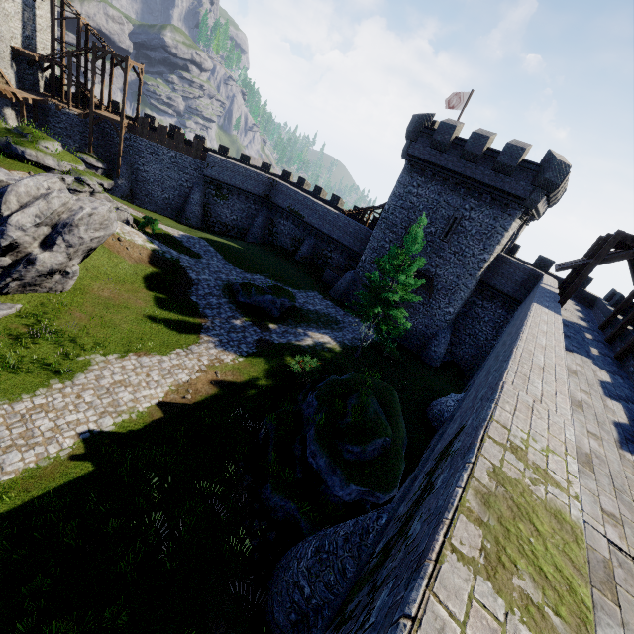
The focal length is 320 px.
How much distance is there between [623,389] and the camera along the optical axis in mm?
9961

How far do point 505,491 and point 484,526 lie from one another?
1.74 feet

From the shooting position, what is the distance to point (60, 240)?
46.3ft

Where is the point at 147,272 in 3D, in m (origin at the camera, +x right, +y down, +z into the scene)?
(-11.43, -2.97, 21.33)

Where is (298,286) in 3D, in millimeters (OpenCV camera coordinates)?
(-1770, -2917, 30609)

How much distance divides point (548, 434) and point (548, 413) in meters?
0.58

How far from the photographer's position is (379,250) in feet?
95.9

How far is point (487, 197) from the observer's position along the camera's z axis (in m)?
23.5

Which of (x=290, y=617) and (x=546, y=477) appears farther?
(x=290, y=617)

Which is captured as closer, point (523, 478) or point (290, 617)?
point (523, 478)

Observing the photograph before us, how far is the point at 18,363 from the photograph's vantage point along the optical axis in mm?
12836

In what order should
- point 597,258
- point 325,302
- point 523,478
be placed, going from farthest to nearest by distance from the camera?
1. point 325,302
2. point 597,258
3. point 523,478

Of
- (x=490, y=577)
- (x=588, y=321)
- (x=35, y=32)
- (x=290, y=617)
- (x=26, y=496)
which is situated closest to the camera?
(x=490, y=577)

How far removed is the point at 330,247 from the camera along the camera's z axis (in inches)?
1439

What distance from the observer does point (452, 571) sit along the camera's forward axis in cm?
190

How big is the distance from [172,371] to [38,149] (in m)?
18.7

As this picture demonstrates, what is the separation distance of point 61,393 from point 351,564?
41.1 ft

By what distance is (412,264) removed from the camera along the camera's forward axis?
66.6ft

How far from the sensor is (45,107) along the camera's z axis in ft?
109

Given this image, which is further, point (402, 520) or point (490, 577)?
point (402, 520)

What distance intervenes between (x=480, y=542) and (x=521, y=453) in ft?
4.69

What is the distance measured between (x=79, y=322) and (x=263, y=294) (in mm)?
11137

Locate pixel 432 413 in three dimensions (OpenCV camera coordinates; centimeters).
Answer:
(769, 643, 2111)
